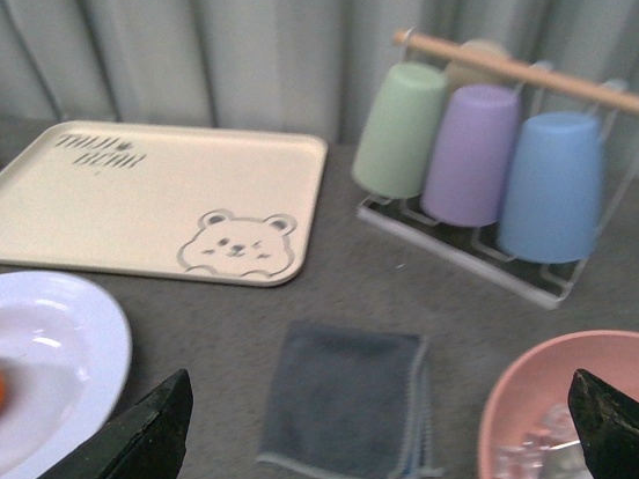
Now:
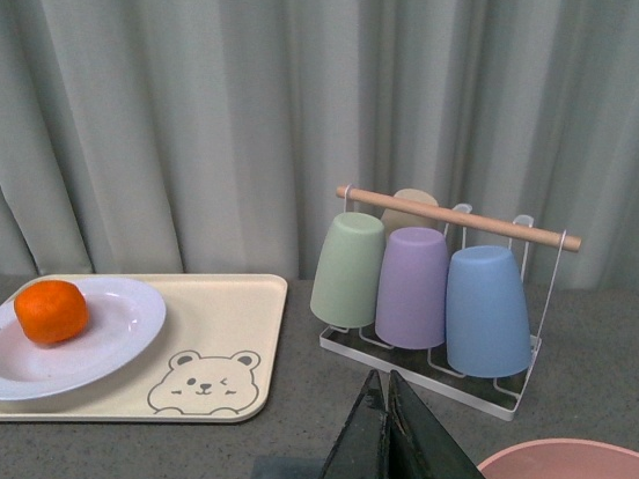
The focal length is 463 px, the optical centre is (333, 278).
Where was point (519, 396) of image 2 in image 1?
[568, 285]
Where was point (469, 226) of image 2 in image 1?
[548, 87]
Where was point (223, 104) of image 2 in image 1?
out of view
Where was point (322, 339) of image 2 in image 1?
[361, 209]
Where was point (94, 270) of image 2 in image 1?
[119, 118]
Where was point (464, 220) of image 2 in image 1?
[544, 80]
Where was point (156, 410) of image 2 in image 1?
[188, 267]
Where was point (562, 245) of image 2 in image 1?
out of view
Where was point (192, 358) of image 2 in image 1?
[224, 218]
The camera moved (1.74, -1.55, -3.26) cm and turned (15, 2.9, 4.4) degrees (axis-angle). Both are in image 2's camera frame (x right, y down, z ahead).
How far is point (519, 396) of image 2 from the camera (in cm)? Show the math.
Match in image 1: (568, 285)
Lens distortion: small
Without the rotation = (568, 285) rotated by (-15, -2.9, -4.4) degrees = (551, 390)
Parallax in x = 551 − 519 = 32 px
Pixels from centre = 551 − 333 = 218 px
Depth = (focal length × move right − pixels from centre × move ahead) / parallax = (463 × 1.74 − 218 × (-3.26)) / 32 = (805.62 − (-710.68)) / 32 = 1516.3 / 32 = 47.4 cm
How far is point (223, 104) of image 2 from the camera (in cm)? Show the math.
Match in image 1: out of view, so can't triangulate
Depth ≈ 55.9 cm
